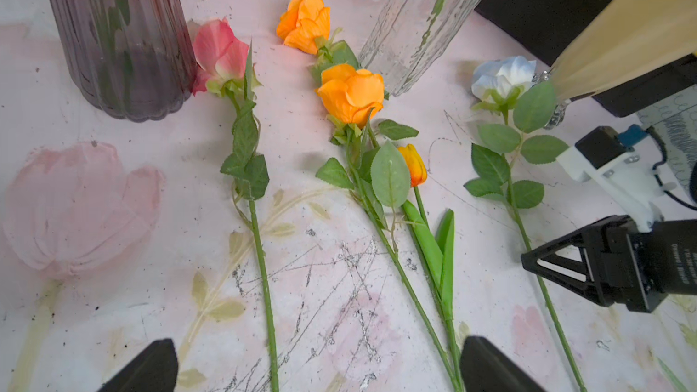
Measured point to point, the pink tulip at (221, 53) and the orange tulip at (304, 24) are 11 centimetres apart.
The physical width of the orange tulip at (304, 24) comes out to 5 centimetres.
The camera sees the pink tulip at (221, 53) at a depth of 29 centimetres.
